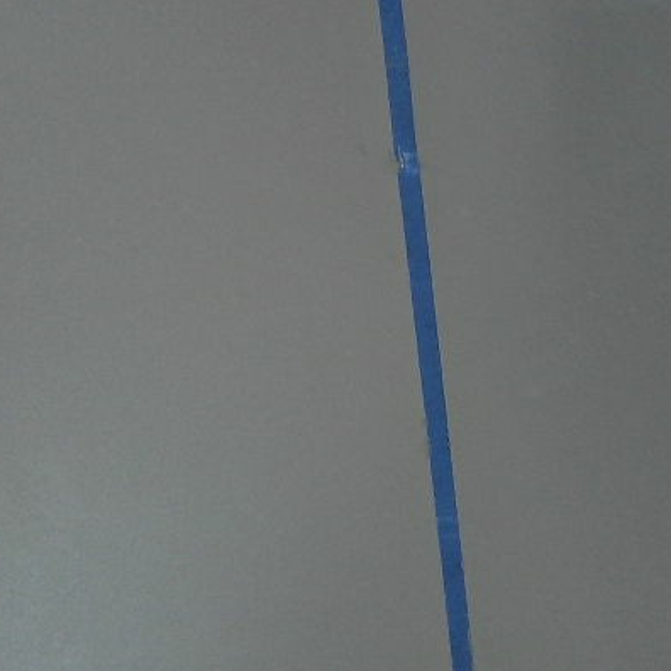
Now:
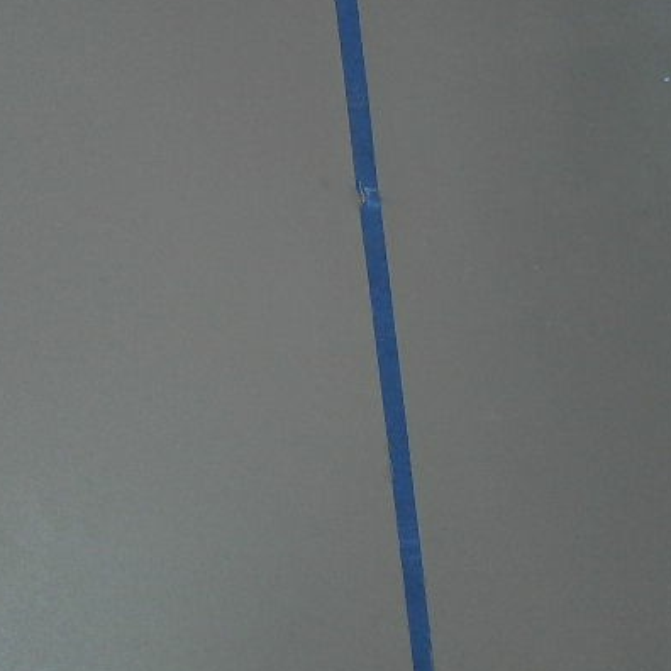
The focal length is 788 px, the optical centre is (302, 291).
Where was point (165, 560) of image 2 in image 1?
[196, 536]
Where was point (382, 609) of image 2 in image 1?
[418, 586]
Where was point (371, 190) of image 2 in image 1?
[410, 156]
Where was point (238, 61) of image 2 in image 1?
[271, 21]
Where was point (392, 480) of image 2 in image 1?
[429, 456]
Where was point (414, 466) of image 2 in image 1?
[452, 442]
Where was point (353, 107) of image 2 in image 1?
[392, 69]
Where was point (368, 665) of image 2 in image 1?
[404, 643]
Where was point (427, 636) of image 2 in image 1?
[465, 614]
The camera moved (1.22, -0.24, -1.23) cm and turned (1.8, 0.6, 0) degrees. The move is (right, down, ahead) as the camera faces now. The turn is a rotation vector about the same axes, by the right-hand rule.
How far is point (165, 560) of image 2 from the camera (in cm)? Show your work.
Same point in image 1: (196, 536)
Lens distortion: small
Corrected for the turn = (196, 536) rotated by (-1.8, -0.6, 0) degrees = (186, 564)
Parallax in x = 186 - 165 = 21 px
Pixels from centre = 186 - 302 = -116 px
Depth = (focal length · move right - pixels from centre · move ahead) / parallax = (788 · 1.22 - (-116) · (-1.23)) / 21 = (961.36 - 142.68) / 21 = 818.68 / 21 = 39.0 cm
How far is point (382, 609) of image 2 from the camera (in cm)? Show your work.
Same point in image 1: (418, 586)
Lens distortion: small
Corrected for the turn = (418, 586) rotated by (-1.8, -0.6, 0) degrees = (411, 614)
Parallax in x = 411 - 382 = 29 px
Pixels from centre = 411 - 302 = 109 px
Depth = (focal length · move right - pixels from centre · move ahead) / parallax = (788 · 1.22 - 109 · (-1.23)) / 29 = (961.36 - (-134.07)) / 29 = 1095.43 / 29 = 37.8 cm
